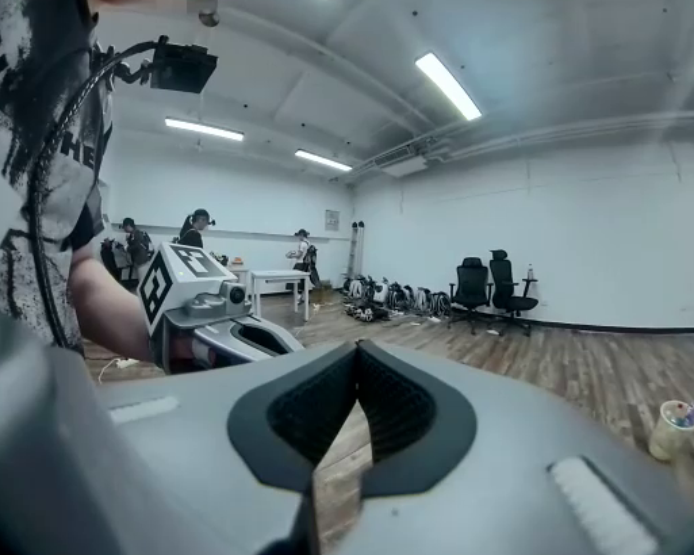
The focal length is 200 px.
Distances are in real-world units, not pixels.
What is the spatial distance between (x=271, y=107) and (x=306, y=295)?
319.0 cm

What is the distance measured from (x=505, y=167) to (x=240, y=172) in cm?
517.6

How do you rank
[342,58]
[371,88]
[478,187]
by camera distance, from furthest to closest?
[478,187] > [371,88] > [342,58]

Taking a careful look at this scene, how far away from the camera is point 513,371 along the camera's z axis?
5.166 feet

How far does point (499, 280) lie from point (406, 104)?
118.63 inches

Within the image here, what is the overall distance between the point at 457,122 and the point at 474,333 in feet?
9.99

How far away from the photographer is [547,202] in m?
2.14

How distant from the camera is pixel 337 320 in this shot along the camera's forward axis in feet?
11.22

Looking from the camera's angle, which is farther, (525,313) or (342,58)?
(525,313)

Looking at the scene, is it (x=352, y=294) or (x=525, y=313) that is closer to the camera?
(x=525, y=313)

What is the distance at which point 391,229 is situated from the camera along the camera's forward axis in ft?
15.38

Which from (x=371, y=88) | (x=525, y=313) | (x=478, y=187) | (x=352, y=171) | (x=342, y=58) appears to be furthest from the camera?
(x=352, y=171)

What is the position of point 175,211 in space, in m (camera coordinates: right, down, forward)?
(-3.388, -1.149, 3.242)

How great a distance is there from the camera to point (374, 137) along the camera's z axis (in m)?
3.50

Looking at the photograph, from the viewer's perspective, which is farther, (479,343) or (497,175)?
(497,175)

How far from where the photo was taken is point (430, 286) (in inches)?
155.44

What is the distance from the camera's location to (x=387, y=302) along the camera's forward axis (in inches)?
163.95

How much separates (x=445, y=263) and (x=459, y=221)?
0.84 m

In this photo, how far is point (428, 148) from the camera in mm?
3073

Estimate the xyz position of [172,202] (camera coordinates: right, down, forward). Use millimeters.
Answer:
(-3435, -1320, 3165)

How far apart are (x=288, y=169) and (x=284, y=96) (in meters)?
2.07

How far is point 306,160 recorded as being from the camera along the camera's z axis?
4216mm

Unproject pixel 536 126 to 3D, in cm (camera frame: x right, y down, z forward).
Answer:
(282.8, -213.5, 180.0)
